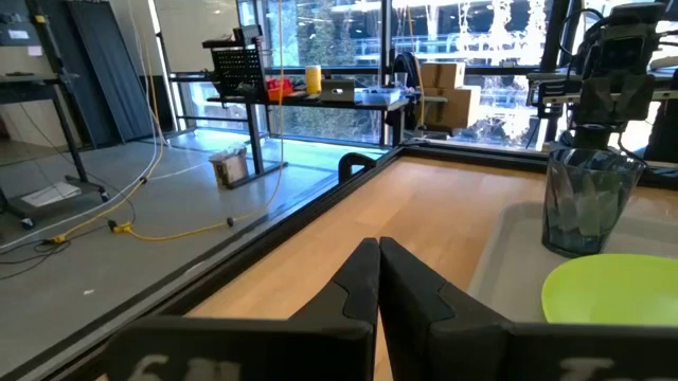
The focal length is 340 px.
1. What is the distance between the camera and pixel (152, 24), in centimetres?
About 390.6 centimetres.
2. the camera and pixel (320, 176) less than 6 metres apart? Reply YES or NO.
YES
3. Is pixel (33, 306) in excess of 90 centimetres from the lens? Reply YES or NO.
YES
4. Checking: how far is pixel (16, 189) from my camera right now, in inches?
108.1 inches.
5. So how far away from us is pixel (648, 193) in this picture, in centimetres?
Estimated at 58.6 centimetres.
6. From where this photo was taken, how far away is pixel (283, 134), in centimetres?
Somewhere near 389.4 centimetres.
